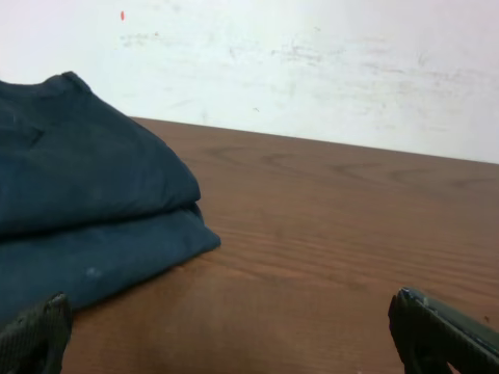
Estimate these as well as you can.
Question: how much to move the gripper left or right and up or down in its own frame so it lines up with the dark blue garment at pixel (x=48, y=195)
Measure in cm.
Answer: 12.1 to the left / 3.0 down

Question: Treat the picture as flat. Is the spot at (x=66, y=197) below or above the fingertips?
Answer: above

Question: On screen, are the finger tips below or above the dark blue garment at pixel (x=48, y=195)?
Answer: below

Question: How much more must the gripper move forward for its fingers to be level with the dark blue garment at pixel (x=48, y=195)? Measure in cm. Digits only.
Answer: 12.5

